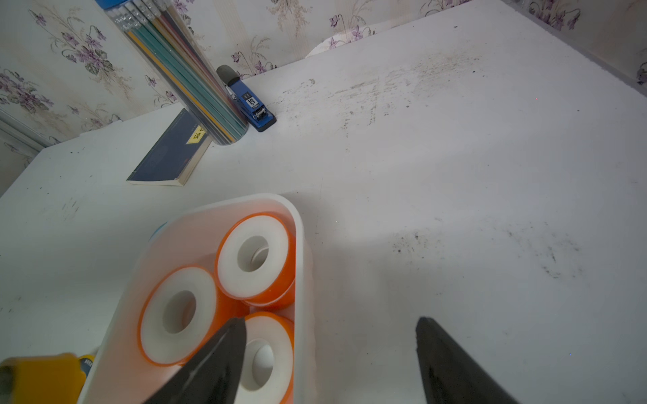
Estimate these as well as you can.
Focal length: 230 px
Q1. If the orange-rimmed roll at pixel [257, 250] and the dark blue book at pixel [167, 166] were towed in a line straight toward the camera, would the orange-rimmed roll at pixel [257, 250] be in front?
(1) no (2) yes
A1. 2

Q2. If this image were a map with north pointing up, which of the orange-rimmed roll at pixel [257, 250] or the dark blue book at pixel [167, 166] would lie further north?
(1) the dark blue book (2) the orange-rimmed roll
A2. 1

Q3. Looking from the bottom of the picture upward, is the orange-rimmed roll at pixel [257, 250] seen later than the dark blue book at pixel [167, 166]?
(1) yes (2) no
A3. 2

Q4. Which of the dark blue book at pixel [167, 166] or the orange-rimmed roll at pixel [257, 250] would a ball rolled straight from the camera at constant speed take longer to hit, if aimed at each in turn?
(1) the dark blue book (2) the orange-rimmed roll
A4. 1

